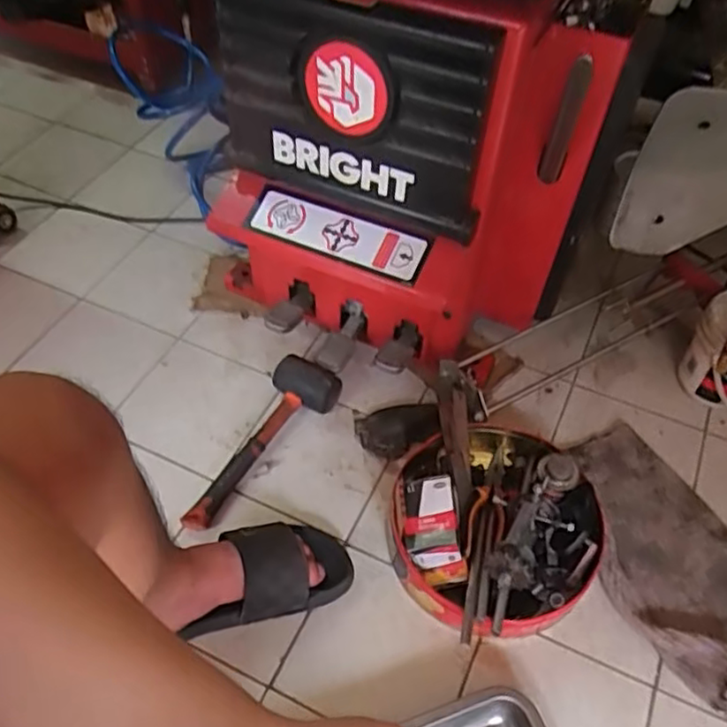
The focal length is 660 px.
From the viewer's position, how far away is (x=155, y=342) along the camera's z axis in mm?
1035

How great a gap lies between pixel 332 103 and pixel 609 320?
1.725 ft

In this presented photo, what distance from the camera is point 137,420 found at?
3.006ft

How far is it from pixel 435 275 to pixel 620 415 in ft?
1.265

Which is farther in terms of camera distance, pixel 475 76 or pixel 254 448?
pixel 254 448

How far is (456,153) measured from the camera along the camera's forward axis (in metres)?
0.740

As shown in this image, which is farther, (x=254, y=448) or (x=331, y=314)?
(x=331, y=314)

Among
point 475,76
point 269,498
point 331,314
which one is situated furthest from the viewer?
point 331,314

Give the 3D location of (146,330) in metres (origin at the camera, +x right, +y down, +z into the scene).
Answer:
(-0.348, -0.051, 1.053)

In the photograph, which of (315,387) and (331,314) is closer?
(315,387)

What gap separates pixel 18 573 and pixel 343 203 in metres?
0.656

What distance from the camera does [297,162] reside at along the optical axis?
2.718 ft

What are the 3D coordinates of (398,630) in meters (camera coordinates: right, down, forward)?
(0.043, 0.330, 0.800)

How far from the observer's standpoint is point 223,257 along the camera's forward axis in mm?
1146

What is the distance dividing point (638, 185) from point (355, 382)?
1.538 feet

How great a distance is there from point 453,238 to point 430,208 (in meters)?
0.045

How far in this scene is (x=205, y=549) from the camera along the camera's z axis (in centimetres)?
73.7

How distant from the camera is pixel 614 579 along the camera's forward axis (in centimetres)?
81.3

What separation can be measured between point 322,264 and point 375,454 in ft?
0.880

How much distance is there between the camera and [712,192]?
0.874m

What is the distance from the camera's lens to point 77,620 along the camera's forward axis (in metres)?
0.251

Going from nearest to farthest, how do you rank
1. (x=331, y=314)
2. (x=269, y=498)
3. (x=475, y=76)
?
(x=475, y=76) → (x=269, y=498) → (x=331, y=314)

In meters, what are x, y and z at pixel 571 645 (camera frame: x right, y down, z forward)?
(0.242, 0.331, 0.765)
